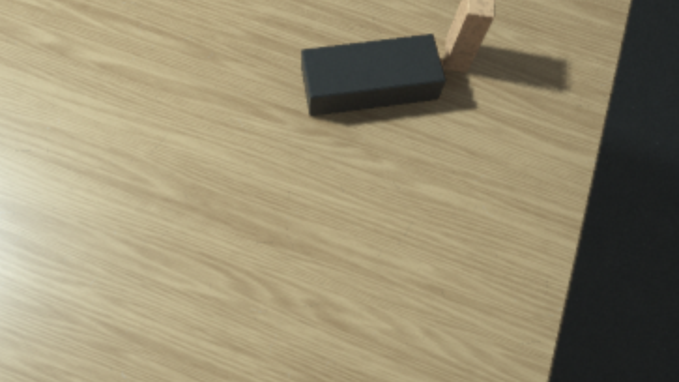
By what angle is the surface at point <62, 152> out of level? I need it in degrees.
0
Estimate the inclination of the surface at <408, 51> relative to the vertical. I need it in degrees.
90
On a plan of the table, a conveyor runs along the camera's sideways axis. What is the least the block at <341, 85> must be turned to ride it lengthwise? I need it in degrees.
10
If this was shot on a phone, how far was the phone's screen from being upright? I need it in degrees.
70
